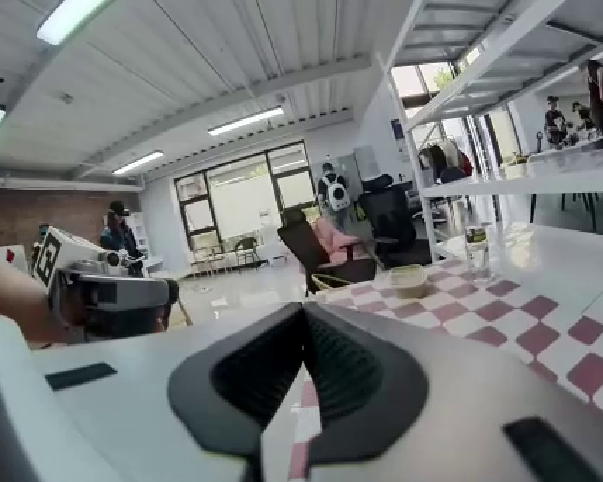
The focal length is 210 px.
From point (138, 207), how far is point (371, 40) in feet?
18.923

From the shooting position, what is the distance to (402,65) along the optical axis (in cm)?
101.8

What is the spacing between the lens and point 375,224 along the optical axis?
188.5cm

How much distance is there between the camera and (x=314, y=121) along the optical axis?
156.48 inches

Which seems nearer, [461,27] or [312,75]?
[461,27]

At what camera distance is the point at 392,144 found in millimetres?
4037

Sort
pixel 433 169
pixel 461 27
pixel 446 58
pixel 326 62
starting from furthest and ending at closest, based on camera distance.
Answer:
pixel 433 169
pixel 326 62
pixel 446 58
pixel 461 27

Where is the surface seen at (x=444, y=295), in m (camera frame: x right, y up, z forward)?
(0.415, -0.173, 0.562)

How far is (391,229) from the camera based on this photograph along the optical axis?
1873 mm

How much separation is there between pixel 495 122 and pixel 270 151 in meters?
5.962

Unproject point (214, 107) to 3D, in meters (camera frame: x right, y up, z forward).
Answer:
(-1.228, 1.805, 2.452)

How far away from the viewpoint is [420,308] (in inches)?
21.79

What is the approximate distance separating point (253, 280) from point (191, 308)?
1175 mm

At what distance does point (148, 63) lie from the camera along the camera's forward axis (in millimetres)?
1422

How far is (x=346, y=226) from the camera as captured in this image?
3.700 m

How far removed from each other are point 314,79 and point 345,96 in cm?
134.3

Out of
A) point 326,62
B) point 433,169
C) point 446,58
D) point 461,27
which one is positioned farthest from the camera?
point 433,169

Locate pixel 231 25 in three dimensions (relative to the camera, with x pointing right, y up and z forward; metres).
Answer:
(-0.669, 1.938, 1.300)

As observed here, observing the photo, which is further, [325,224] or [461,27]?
[325,224]

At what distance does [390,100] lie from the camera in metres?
3.890

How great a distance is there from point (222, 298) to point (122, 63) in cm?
331.0

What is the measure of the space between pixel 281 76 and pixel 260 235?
3.088 metres
